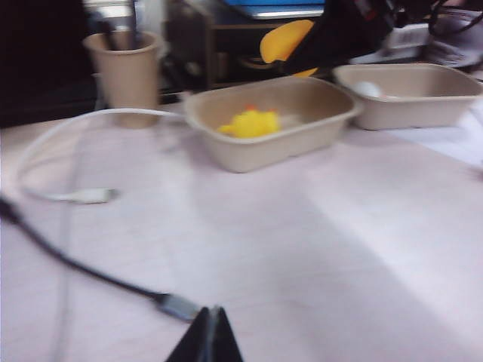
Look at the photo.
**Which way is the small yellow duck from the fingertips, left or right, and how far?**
0.4 inches right

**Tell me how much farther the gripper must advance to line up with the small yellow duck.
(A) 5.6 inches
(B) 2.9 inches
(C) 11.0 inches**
(C) 11.0 inches

